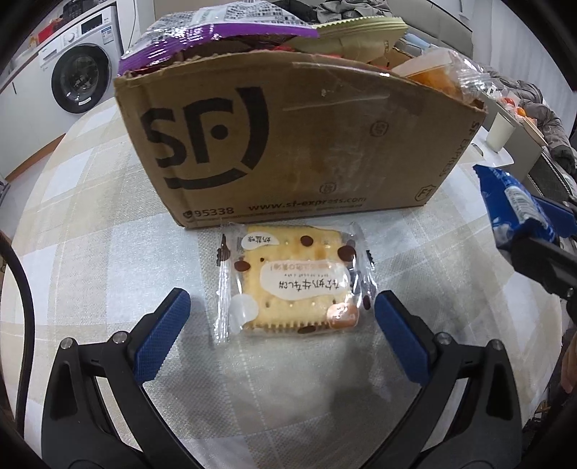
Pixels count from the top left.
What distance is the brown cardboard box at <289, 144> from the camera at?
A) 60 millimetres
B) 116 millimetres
B) 116 millimetres
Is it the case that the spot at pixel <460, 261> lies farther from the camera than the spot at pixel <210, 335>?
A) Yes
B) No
A) Yes
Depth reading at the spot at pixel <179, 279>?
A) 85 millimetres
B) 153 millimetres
B) 153 millimetres
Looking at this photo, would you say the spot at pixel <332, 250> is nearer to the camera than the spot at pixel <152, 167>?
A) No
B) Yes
A) No
